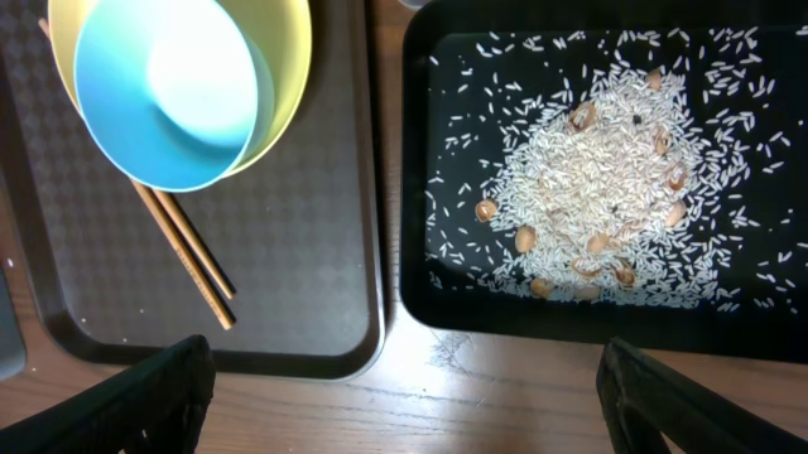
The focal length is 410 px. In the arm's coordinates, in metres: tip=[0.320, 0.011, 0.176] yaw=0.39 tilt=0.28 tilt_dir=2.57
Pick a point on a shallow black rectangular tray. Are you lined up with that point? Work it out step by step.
Shallow black rectangular tray: pixel (753, 333)
Spot straight below the gripper: (446, 223)
Offset right in the picture ≈ 0.185 m
Offset up in the picture ≈ -0.057 m
Picture right, in the arm's axes = (cos(yaw), sin(yaw)) = (cos(0.39), sin(0.39)) = (0.925, 0.380)
Picture up, in the arm's axes = (-sin(yaw), cos(yaw)) = (-0.380, 0.925)
Move = offset right · picture right + offset up · picture up = 0.185 · (0.925, 0.380) + (-0.057) · (-0.380, 0.925) = (0.193, 0.018) m
Target = tip + move = (0.320, 0.011) + (0.193, 0.018) = (0.513, 0.029) m
Length of the move = √(0.193² + 0.018²) = 0.194 m
Lined up (within 0.02 m)? 0.194 ≥ 0.02, so no
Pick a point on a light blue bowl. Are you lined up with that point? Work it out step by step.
Light blue bowl: pixel (164, 69)
Spot straight below the gripper: (446, 223)
Offset right in the picture ≈ -0.199 m
Offset up in the picture ≈ 0.102 m
Picture right, in the arm's axes = (cos(yaw), sin(yaw)) = (cos(0.39), sin(0.39)) = (0.925, 0.380)
Picture up, in the arm's axes = (-sin(yaw), cos(yaw)) = (-0.380, 0.925)
Move = offset right · picture right + offset up · picture up = -0.199 · (0.925, 0.380) + 0.102 · (-0.380, 0.925) = (-0.223, 0.019) m
Target = tip + move = (0.320, 0.011) + (-0.223, 0.019) = (0.097, 0.030) m
Length of the move = √((-0.223)² + 0.019²) = 0.224 m
Lined up (within 0.02 m)? 0.224 ≥ 0.02, so no
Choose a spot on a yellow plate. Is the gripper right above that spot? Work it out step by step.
Yellow plate: pixel (273, 20)
Spot straight below the gripper: (446, 223)
Offset right in the picture ≈ -0.114 m
Offset up in the picture ≈ 0.130 m
Picture right, in the arm's axes = (cos(yaw), sin(yaw)) = (cos(0.39), sin(0.39)) = (0.925, 0.380)
Picture up, in the arm's axes = (-sin(yaw), cos(yaw)) = (-0.380, 0.925)
Move = offset right · picture right + offset up · picture up = -0.114 · (0.925, 0.380) + 0.130 · (-0.380, 0.925) = (-0.155, 0.077) m
Target = tip + move = (0.320, 0.011) + (-0.155, 0.077) = (0.165, 0.088) m
Length of the move = √((-0.155)² + 0.077²) = 0.173 m
Lined up (within 0.02 m)? 0.173 ≥ 0.02, so no
